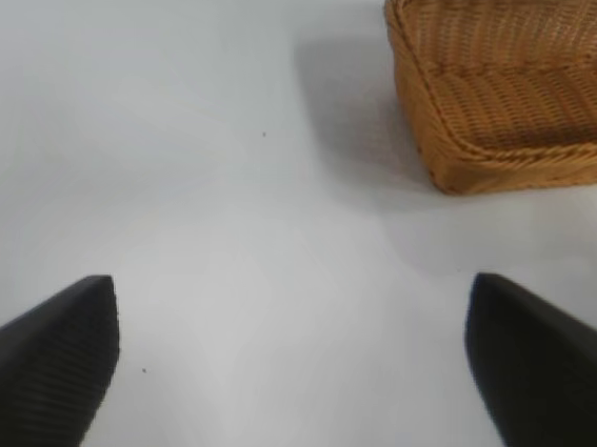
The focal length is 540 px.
How much further from the lens than point [291, 414] is point [166, 55], in centimetres? No need to be exact. Return JSON.
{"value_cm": 15}

camera to point [353, 36] distance pls
In centimetres, please. No need to be exact. Return JSON.
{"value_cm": 55}

Tell me the distance from the viewpoint to point [145, 367]. In centimetres, please. No need to be exact. Return JSON.
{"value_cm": 36}

Camera-to-point [30, 301] range, in centimetres? No need to be exact. Return JSON.
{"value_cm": 37}

Is point [289, 92] further away from the camera than point [80, 231]? Return JSON.
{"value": true}

Please determine how far apart point [30, 301] and point [289, 92] are. In centimetres, please. No need to be exact. Return JSON.
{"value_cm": 28}

I want to know how far point [145, 367] is from point [166, 55]. In centimetres, please. No need to be exact. Return JSON.
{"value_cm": 29}

